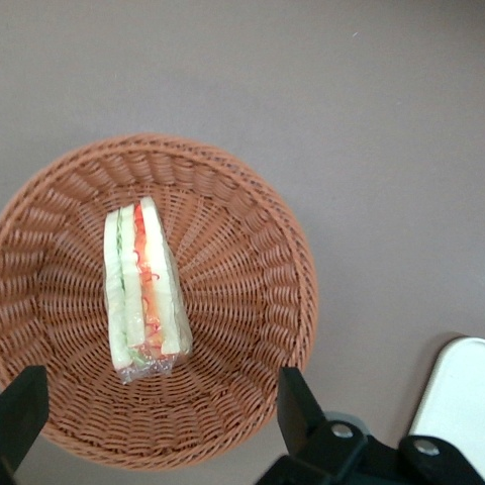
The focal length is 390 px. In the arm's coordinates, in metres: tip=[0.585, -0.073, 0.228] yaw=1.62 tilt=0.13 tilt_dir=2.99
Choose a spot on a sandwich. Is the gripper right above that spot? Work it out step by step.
Sandwich: pixel (142, 293)
Spot straight below the gripper: (172, 315)
Offset right in the picture ≈ -0.021 m
Offset up in the picture ≈ 0.014 m
Picture right, in the arm's axes = (cos(yaw), sin(yaw)) = (cos(1.62), sin(1.62)) = (-0.049, 0.999)
Picture up, in the arm's axes = (-sin(yaw), cos(yaw)) = (-0.999, -0.049)
Move = offset right × picture right + offset up × picture up = -0.021 × (-0.049, 0.999) + 0.014 × (-0.999, -0.049) = (-0.013, -0.022) m
Target = tip + move = (0.585, -0.073) + (-0.013, -0.022) = (0.572, -0.095) m
Length of the move = √((-0.013)² + (-0.022)²) = 0.026 m
Lined up (within 0.02 m)? 0.026 ≥ 0.02, so no
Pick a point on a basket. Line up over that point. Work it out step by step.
Basket: pixel (21, 254)
Spot straight below the gripper: (172, 315)
Offset right in the picture ≈ -0.137 m
Offset up in the picture ≈ 0.041 m
Picture right, in the arm's axes = (cos(yaw), sin(yaw)) = (cos(1.62), sin(1.62)) = (-0.049, 0.999)
Picture up, in the arm's axes = (-sin(yaw), cos(yaw)) = (-0.999, -0.049)
Move = offset right × picture right + offset up × picture up = -0.137 × (-0.049, 0.999) + 0.041 × (-0.999, -0.049) = (-0.034, -0.139) m
Target = tip + move = (0.585, -0.073) + (-0.034, -0.139) = (0.551, -0.212) m
Length of the move = √((-0.034)² + (-0.139)²) = 0.143 m
Lined up before the move (within 0.02 m)? 0.143 ≥ 0.02, so no
